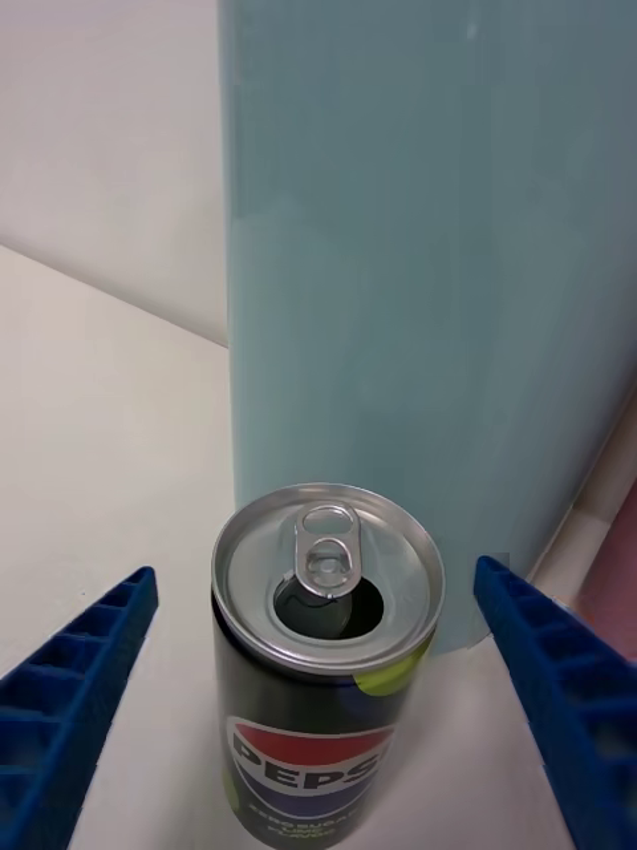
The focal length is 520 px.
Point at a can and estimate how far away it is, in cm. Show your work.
Location: (321, 624)
Opposite edges: (216, 666), (416, 666)
Size in pixels = 416 - 216 = 200 px
Physical size ~ 4.4 cm
Depth = focal length * physical size / size in pixels = 520 * 4.4 / 200 = 11.4 cm
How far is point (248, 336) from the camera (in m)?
0.172
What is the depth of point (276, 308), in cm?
15.4
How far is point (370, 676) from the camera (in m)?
0.099
